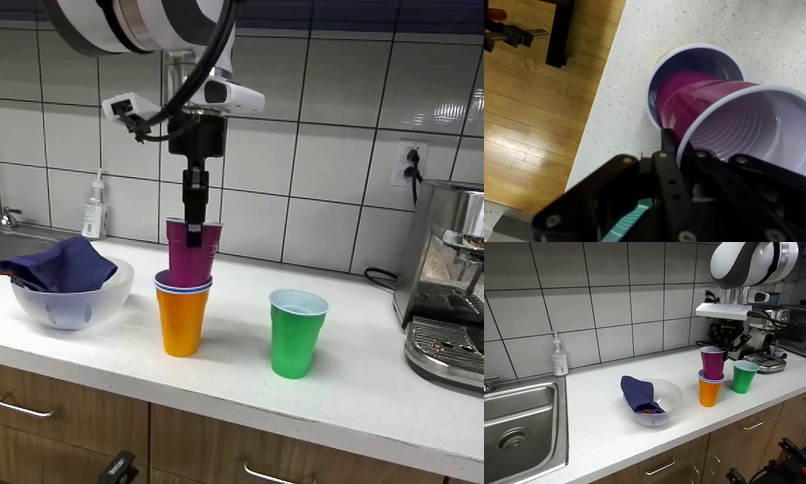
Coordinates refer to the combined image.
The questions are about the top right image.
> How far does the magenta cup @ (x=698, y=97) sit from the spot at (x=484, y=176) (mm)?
1493mm
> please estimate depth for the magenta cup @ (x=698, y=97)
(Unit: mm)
159mm
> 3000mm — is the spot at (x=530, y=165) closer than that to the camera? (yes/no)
yes
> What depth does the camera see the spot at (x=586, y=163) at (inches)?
15.2in
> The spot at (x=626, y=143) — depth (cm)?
37.6cm
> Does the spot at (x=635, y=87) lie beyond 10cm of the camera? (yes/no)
yes
